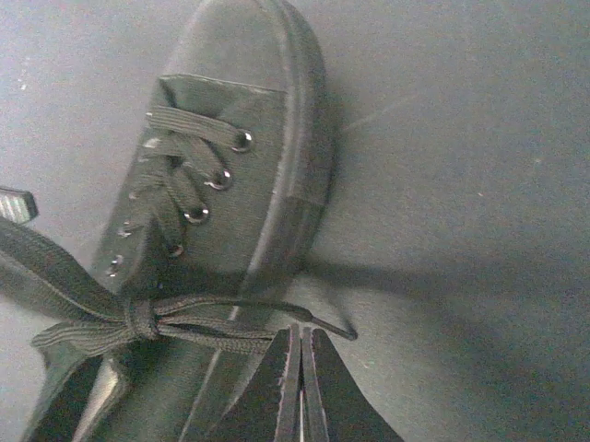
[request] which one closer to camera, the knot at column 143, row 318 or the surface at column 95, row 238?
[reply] knot at column 143, row 318
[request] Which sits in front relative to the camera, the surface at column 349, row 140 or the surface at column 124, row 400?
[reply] surface at column 124, row 400
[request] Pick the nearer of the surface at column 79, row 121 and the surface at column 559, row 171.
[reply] surface at column 559, row 171
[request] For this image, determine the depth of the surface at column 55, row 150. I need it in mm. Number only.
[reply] 308
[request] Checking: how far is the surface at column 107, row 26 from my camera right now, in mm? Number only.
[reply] 323
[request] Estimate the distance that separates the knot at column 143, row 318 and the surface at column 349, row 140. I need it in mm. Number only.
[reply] 111
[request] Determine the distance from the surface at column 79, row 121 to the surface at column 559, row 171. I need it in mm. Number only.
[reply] 330
